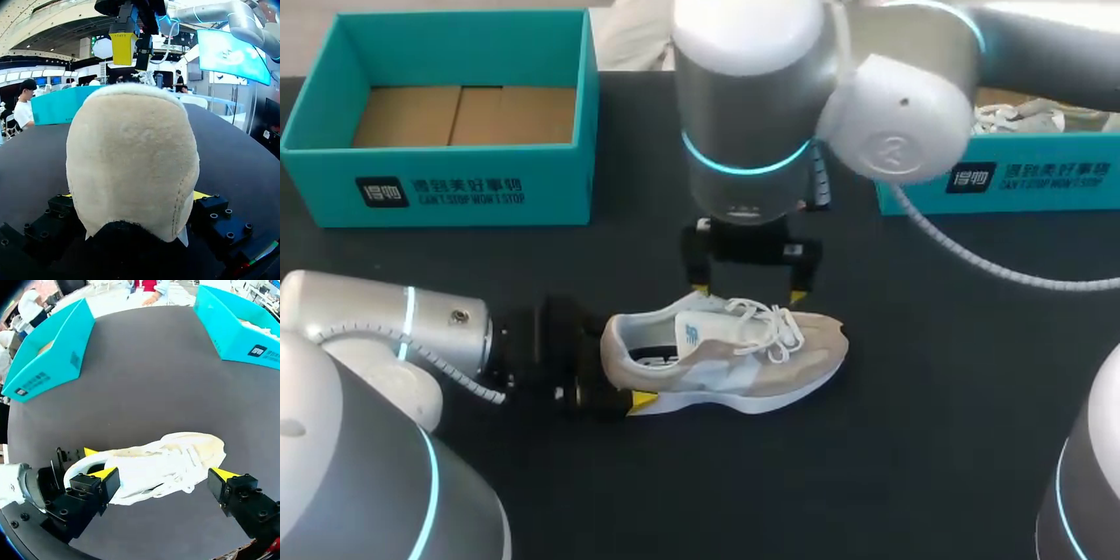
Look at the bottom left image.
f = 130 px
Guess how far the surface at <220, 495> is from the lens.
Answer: 6.8 cm
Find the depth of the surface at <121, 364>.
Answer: 30.5 cm
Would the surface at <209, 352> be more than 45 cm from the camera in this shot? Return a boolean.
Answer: False
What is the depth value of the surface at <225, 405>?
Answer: 24.5 cm
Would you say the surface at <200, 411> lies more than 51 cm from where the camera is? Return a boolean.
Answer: False
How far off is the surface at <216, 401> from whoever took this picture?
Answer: 25.0 cm
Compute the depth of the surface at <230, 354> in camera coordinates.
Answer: 23.6 cm
